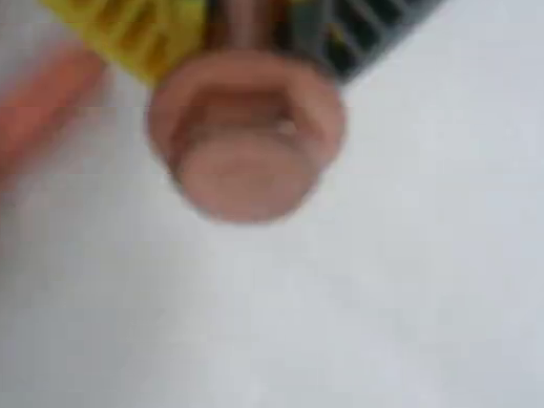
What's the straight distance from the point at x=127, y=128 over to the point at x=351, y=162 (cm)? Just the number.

6.7

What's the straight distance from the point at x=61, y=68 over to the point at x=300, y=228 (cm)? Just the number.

8.5

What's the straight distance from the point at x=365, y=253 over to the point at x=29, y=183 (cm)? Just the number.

11.1

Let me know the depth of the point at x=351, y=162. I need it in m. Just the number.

0.144

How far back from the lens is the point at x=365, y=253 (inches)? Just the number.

6.4

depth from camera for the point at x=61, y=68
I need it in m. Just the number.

0.128

